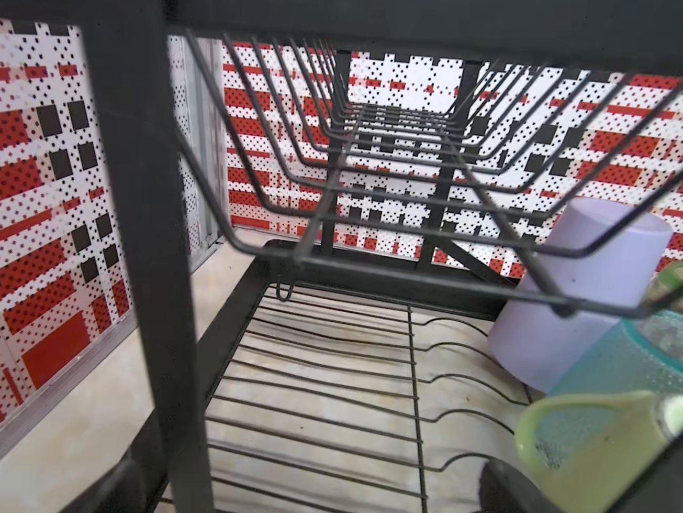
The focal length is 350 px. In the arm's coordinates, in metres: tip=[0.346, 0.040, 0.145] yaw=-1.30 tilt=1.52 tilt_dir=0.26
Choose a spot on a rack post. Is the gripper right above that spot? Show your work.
Rack post: at (176, 351)
Going straight down, the gripper lands: below the image
Error right in the image ≈ -0.031 m
Error up in the image ≈ -0.002 m
Image right, in the arm's axes = (cos(yaw), sin(yaw)) = (cos(-1.30), sin(-1.30)) = (0.267, -0.964)
Image up, in the arm's axes = (-sin(yaw), cos(yaw)) = (0.964, 0.267)
Move = error right * image right + error up * image up = -0.031 * (0.267, -0.964) + (-0.002) * (0.964, 0.267) = (-0.010, 0.029) m
Goal = tip + move = (0.346, 0.040) + (-0.010, 0.029) = (0.336, 0.069) m
Length of the move = sqrt((-0.010)^2 + 0.029^2) = 0.031 m
Lined up (within 0.02 m)? 0.031 >= 0.02, so no
